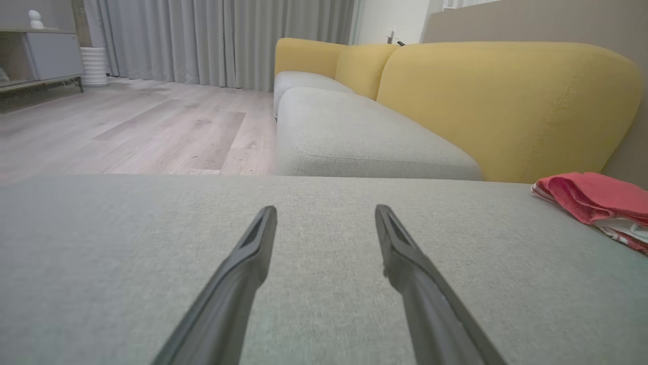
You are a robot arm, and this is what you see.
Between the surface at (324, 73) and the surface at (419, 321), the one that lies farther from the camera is the surface at (324, 73).
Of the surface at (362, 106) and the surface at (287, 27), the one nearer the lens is the surface at (362, 106).
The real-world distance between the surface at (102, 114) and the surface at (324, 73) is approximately 1.94 metres.
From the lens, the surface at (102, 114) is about 1.65 metres away.
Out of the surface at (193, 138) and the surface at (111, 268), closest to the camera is the surface at (111, 268).
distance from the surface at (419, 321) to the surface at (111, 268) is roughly 0.22 metres
